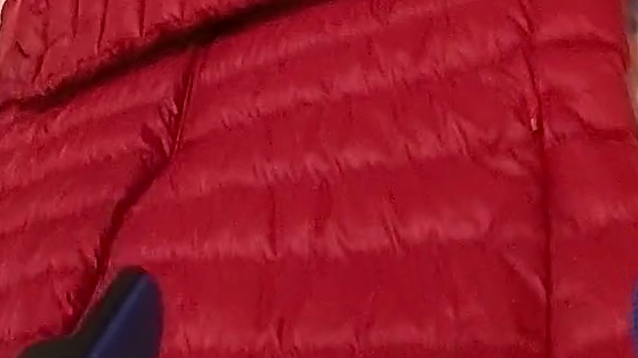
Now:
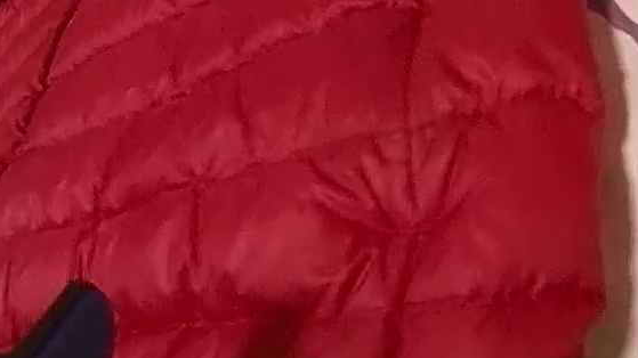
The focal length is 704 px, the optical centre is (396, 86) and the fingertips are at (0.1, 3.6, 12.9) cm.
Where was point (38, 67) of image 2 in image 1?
[93, 238]
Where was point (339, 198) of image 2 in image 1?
out of view
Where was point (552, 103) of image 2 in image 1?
out of view
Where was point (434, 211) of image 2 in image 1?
out of view
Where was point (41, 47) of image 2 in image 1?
[95, 213]
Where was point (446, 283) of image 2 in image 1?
out of view
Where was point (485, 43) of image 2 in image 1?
out of view
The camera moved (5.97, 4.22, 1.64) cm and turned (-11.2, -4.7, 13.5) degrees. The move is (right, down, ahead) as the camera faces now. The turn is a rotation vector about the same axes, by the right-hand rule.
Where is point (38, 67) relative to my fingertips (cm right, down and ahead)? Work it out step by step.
Match in image 1: (93, 238)
Lens distortion: too large to triangulate
Depth by eye ≈ 27.0 cm
Right of the camera ≈ -15.2 cm
Down from the camera ≈ -0.8 cm
From the fingertips = (right, down, depth) − fingertips = (-15.2, -0.8, 27.0) − (0.1, 3.6, 12.9) = (-15.3, -4.4, 14.1) cm
Is that point where the fingertips would close? no
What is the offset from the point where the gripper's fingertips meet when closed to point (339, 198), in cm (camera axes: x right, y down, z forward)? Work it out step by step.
Match in image 1: out of view, so can't triangulate
Depth by eye ≈ 13.4 cm
Right of the camera = (x − centre x) × depth / focal length = (339 − 396) × 13.4 / 704 = -1.1 cm
Down from the camera = (y − centre y) × depth / focal length = (198 − 86) × 13.4 / 704 = 2.1 cm
From the fingertips = (right, down, depth) − fingertips = (-1.1, 2.1, 13.4) − (0.1, 3.6, 12.9) = (-1.2, -1.5, 0.5) cm
Is that point where the fingertips would close? maybe
